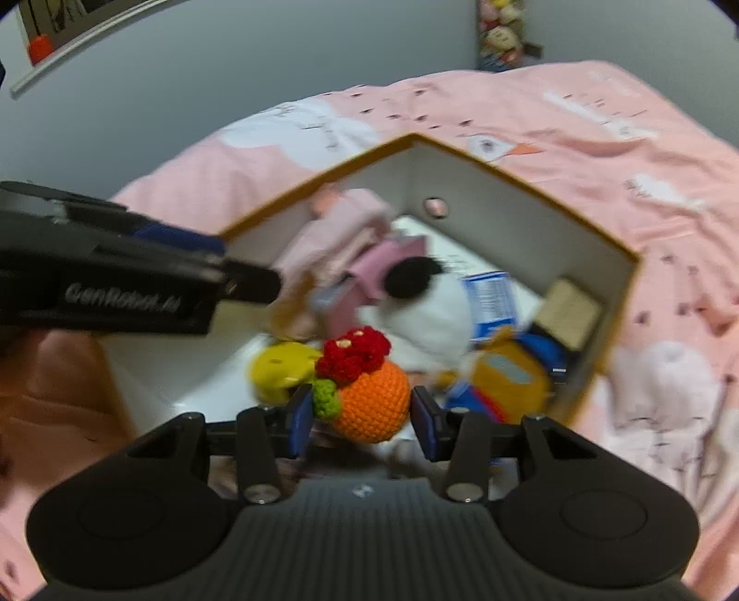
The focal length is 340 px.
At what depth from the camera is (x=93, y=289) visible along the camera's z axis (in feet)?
0.21

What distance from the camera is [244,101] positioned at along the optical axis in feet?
3.53

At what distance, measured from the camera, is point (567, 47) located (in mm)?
1148

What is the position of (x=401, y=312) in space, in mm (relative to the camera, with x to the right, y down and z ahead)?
(22, 0, 204)

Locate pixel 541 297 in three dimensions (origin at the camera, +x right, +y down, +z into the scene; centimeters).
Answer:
(15.0, -1.3, 26.7)

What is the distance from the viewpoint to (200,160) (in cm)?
26.5

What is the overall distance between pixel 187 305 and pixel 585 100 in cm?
80.0

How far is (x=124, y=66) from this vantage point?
27.55 inches

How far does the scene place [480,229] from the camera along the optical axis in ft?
0.94

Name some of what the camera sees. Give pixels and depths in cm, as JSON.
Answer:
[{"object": "box", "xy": [517, 186], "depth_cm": 23.0}]

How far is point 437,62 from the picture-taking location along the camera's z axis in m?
1.40

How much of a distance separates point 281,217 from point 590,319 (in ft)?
0.76

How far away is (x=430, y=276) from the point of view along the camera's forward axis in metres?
0.20

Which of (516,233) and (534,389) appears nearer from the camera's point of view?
(534,389)

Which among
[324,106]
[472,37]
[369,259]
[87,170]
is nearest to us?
[369,259]

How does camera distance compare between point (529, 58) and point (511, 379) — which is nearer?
point (511, 379)

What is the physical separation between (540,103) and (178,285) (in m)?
0.59

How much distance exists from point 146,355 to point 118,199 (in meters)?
0.15
